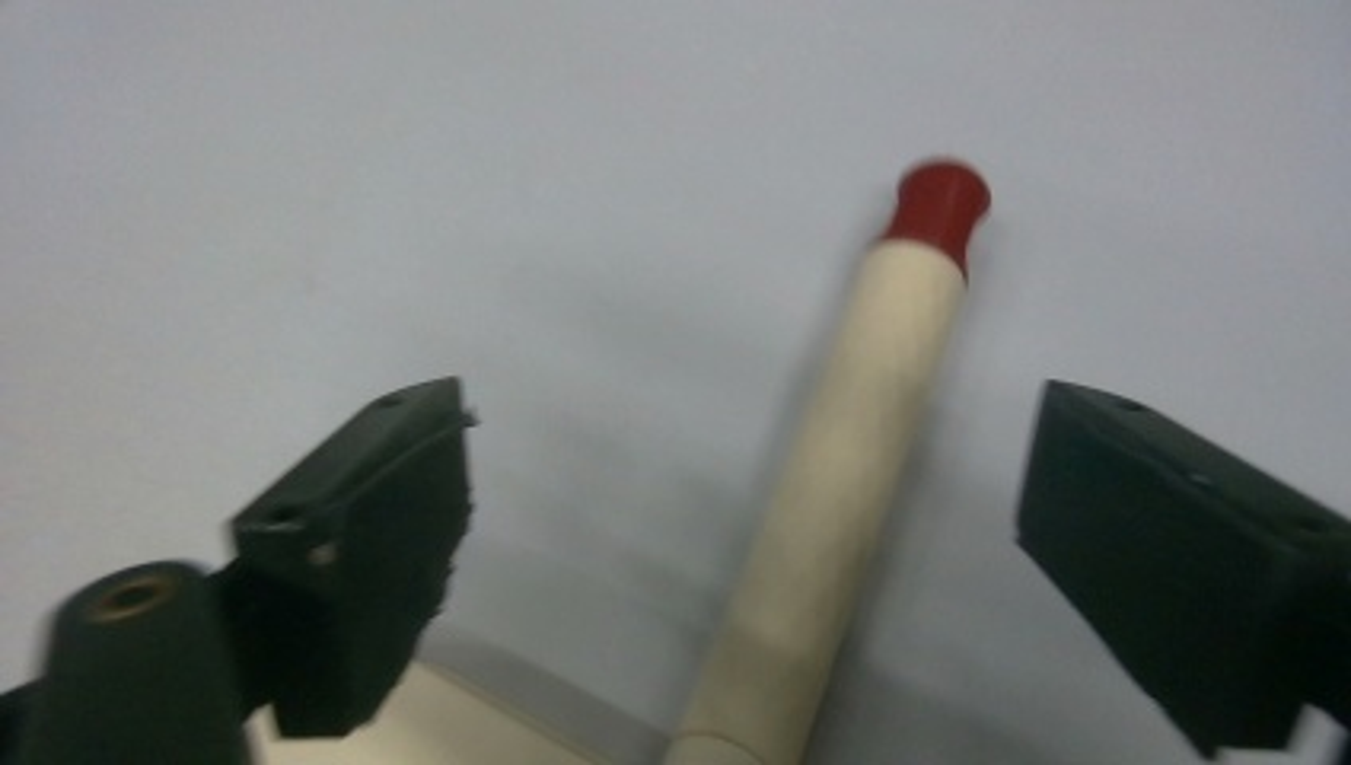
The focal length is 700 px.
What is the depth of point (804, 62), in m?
0.211
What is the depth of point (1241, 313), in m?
0.163
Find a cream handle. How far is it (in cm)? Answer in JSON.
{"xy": [845, 444], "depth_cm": 13.6}
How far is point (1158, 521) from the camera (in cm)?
7.0
